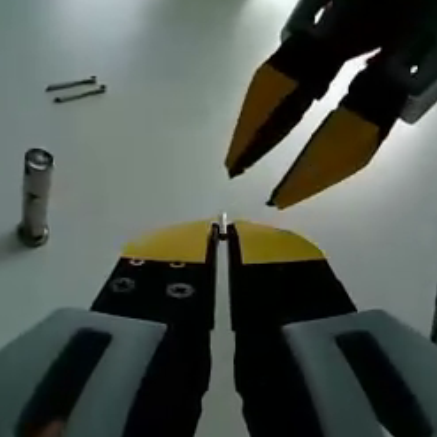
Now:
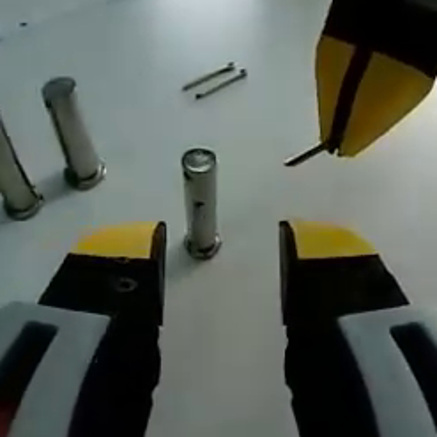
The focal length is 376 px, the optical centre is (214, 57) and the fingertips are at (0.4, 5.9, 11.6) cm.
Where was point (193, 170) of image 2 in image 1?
[33, 167]
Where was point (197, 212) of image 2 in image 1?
[31, 204]
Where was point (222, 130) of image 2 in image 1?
[71, 136]
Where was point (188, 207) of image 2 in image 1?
[24, 198]
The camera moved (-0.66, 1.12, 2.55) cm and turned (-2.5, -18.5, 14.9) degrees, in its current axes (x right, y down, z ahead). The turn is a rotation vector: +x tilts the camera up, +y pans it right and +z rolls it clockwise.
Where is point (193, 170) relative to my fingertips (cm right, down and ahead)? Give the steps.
Match in image 1: (33, 167)
Lens distortion: too large to triangulate
Depth by eye ≈ 13.7 cm
Right of the camera ≈ -0.8 cm
Down from the camera ≈ 4.3 cm
Offset = (right, down, depth) - fingertips = (-0.8, 4.3, 13.7) - (0.4, 5.9, 11.6) = (-1.2, -1.6, 2.1) cm
Between the fingers? no
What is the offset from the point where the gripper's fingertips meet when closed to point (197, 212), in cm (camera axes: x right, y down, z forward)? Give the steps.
Match in image 1: (31, 204)
Lens distortion: too large to triangulate
Depth by eye ≈ 15.0 cm
Right of the camera ≈ -0.7 cm
Down from the camera ≈ 6.6 cm
Offset = (right, down, depth) - fingertips = (-0.7, 6.6, 15.0) - (0.4, 5.9, 11.6) = (-1.1, 0.7, 3.4) cm
Between the fingers? no
